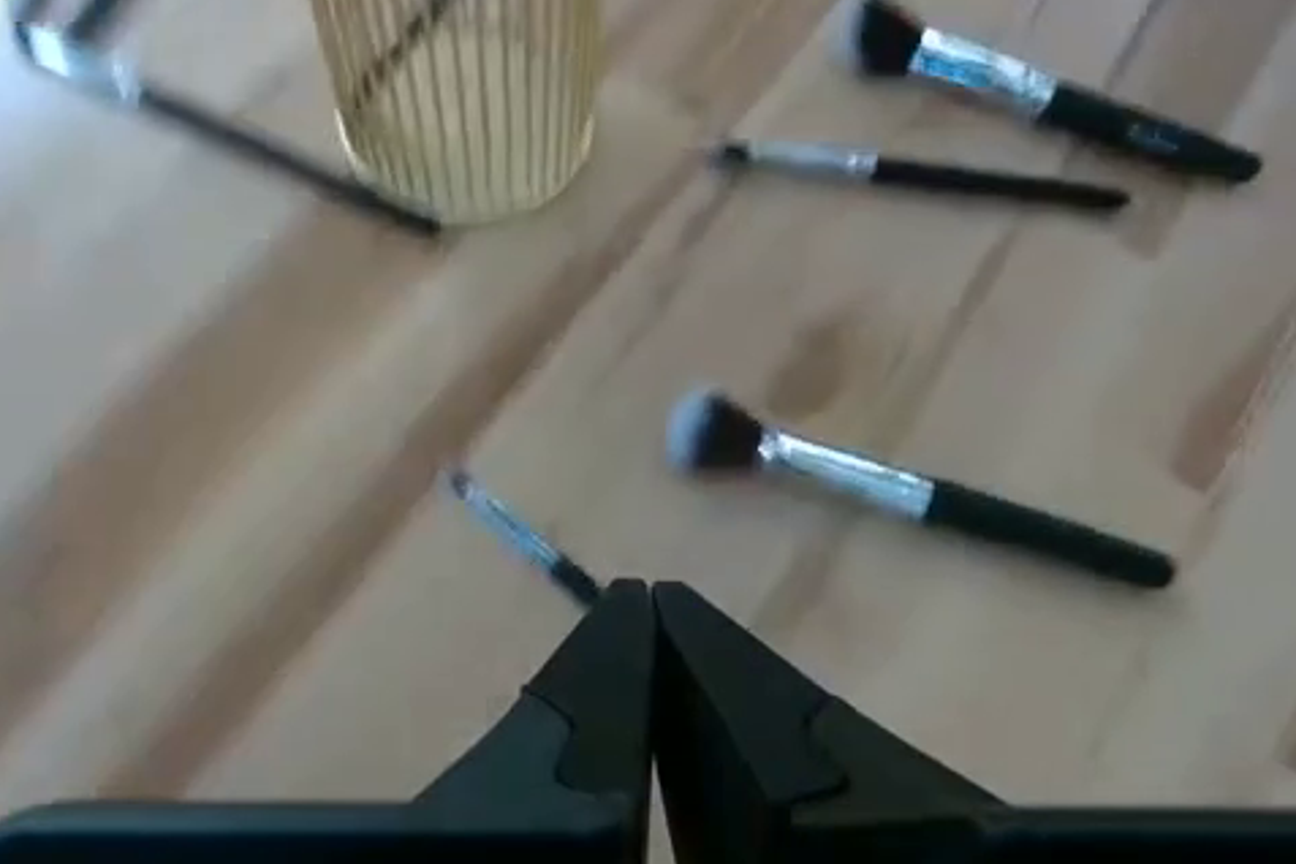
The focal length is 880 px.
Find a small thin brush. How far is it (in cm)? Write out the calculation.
Pixel: (811, 158)
Opposite edges: (716, 148), (1128, 197)
Span in the image = sqrt((1128 - 716)**2 + (197 - 148)**2) = 415 px
Physical span ~ 13.0 cm
Depth = focal length * physical span / span in the image = 880 * 13.0 / 415 = 27.6 cm
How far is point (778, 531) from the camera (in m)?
0.236
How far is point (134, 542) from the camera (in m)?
0.226
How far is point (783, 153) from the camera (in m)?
0.270
